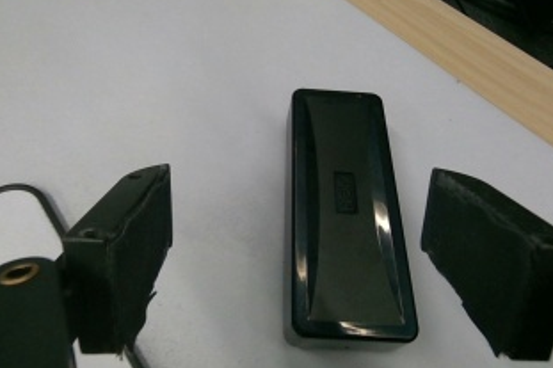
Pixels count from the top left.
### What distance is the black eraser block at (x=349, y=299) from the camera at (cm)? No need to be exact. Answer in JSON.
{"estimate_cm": 15}

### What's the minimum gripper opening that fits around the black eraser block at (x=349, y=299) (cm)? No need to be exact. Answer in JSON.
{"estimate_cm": 5}

